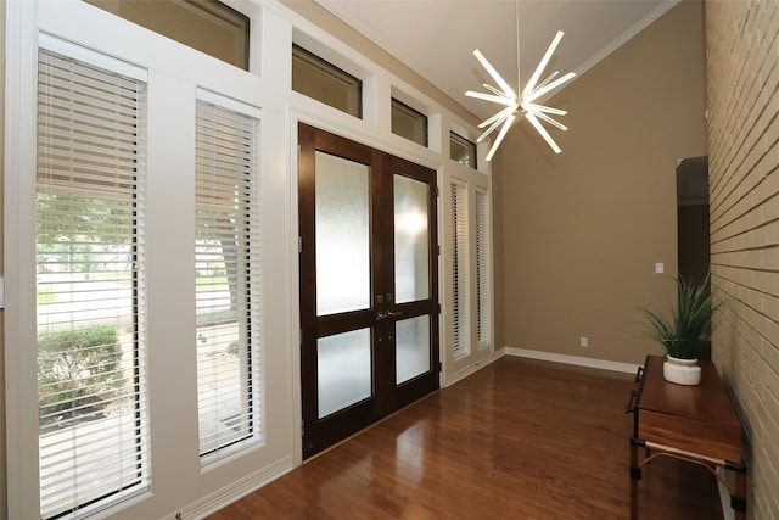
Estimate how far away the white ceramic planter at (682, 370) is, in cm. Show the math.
Edges: (663, 370), (701, 370)
Actual size ≈ 20.9 cm
Apparent size = 701 - 663 = 38 px
Focal length ≈ 380 px
Distance from the camera = focal length * actual size / apparent size = 380 * 20.9 / 38 = 209.0 cm
